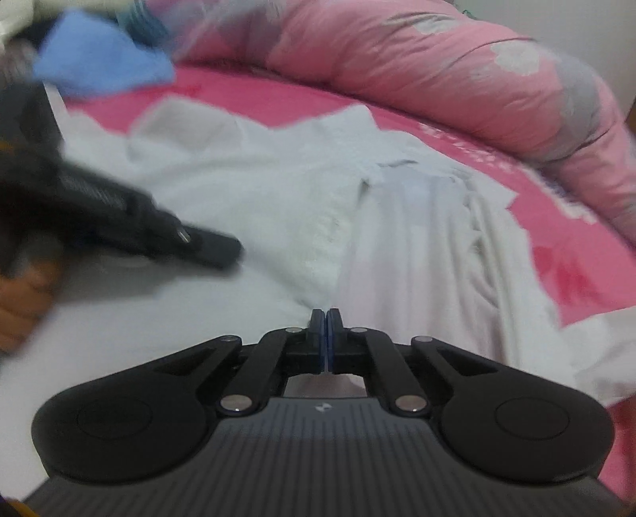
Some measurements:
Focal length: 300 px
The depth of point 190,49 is 44.6 cm.
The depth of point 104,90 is 34.3 cm.
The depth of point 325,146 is 30.0 cm.
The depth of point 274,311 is 16.5 cm.
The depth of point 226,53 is 44.7 cm.
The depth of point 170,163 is 22.4 cm.
